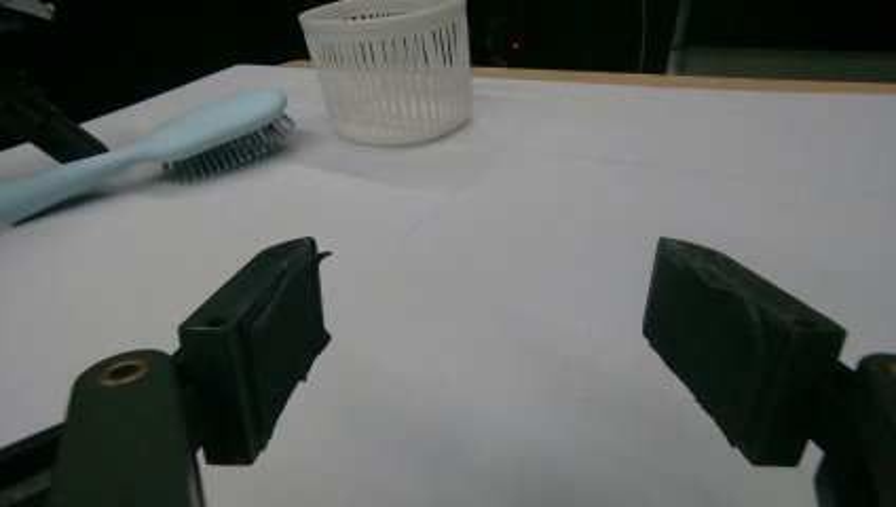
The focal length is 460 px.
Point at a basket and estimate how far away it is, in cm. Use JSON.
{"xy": [387, 45], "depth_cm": 30.7}
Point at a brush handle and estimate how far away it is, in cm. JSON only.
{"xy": [32, 193], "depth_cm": 32.8}
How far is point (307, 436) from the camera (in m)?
0.166
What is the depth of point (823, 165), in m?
0.269
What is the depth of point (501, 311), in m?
0.205
